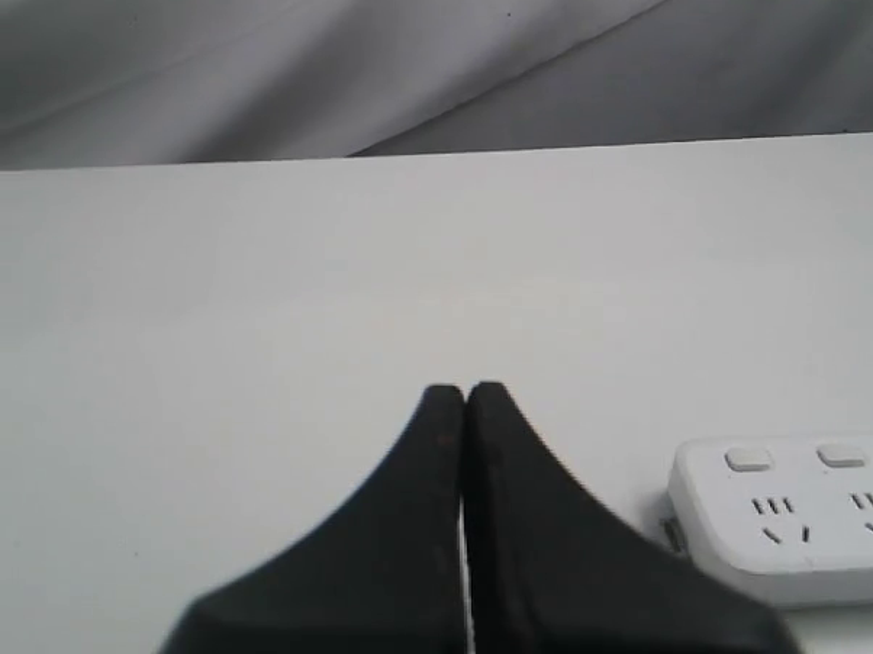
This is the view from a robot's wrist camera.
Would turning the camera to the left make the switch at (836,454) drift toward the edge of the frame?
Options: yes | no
yes
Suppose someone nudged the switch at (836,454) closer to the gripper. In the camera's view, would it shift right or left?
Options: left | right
left
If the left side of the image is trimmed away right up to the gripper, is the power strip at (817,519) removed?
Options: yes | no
no
